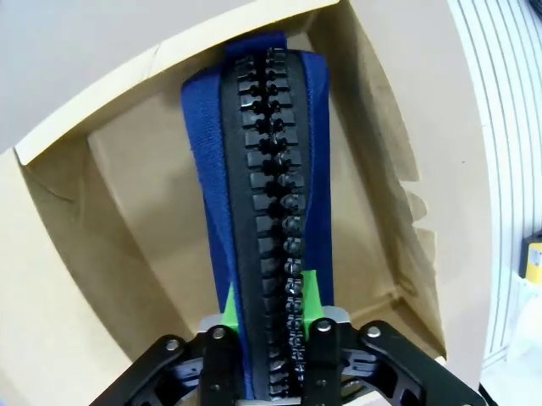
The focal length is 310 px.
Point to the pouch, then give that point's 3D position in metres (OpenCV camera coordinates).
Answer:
(262,169), at (-0.003, -0.013, 0.104)

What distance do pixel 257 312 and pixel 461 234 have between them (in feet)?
0.741

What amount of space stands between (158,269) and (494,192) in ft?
1.502

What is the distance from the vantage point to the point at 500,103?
0.346 meters

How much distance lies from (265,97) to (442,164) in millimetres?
189

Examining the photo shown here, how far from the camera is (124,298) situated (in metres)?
0.177

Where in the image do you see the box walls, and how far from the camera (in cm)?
(135, 211), 21.9 cm

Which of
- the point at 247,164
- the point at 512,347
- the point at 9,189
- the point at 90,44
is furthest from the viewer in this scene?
the point at 512,347

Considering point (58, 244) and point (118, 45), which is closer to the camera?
point (58, 244)

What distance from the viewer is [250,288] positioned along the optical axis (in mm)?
106

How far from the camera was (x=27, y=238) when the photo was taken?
0.436 feet

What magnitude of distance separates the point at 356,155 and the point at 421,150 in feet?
0.193

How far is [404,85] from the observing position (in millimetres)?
209

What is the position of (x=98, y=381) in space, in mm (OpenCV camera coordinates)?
(-115, 116, 159)

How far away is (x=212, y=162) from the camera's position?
107 millimetres

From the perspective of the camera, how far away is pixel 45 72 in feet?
0.607

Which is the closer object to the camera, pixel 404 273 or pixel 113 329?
pixel 113 329

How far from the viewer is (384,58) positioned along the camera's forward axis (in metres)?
0.203

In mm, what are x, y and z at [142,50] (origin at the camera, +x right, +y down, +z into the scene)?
(-93, -114, 190)
